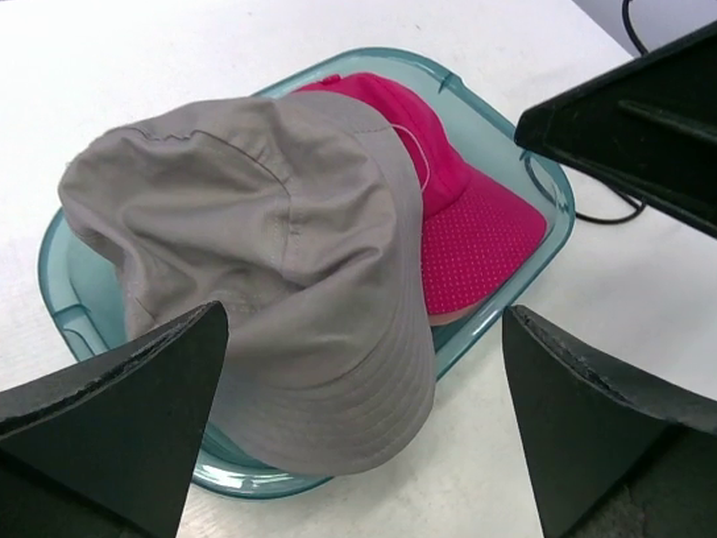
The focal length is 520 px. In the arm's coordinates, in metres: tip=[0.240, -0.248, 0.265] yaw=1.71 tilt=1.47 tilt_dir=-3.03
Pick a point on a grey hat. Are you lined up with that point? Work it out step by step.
Grey hat: at (281, 261)
Spot straight below the gripper: (321, 428)
Gap right in the image ~ -0.029 m
Gap up in the image ~ 0.067 m
Image right, in the arm's axes = (cos(yaw), sin(yaw)) = (cos(1.71), sin(1.71)) = (-0.139, 0.990)
Image up, in the arm's axes = (-sin(yaw), cos(yaw)) = (-0.990, -0.139)
Move = gap right * image right + gap up * image up = -0.029 * (-0.139, 0.990) + 0.067 * (-0.990, -0.139) = (-0.062, -0.038) m
Goal = tip + move = (0.240, -0.248) + (-0.062, -0.038) = (0.178, -0.286) m
Distance to move = sqrt((-0.062)**2 + (-0.038)**2) = 0.073 m
Lined up (within 0.02 m)? 0.073 >= 0.02, so no
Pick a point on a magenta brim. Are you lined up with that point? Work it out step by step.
Magenta brim: at (473, 216)
Spot straight below the gripper: (321, 428)
Gap right in the image ~ 0.101 m
Gap up in the image ~ 0.164 m
Image right, in the arm's axes = (cos(yaw), sin(yaw)) = (cos(1.71), sin(1.71)) = (-0.139, 0.990)
Image up, in the arm's axes = (-sin(yaw), cos(yaw)) = (-0.990, -0.139)
Move = gap right * image right + gap up * image up = 0.101 * (-0.139, 0.990) + 0.164 * (-0.990, -0.139) = (-0.176, 0.077) m
Goal = tip + move = (0.240, -0.248) + (-0.176, 0.077) = (0.064, -0.171) m
Distance to move = sqrt((-0.176)**2 + 0.077**2) = 0.192 m
Lined up (within 0.02 m)? 0.192 >= 0.02, so no
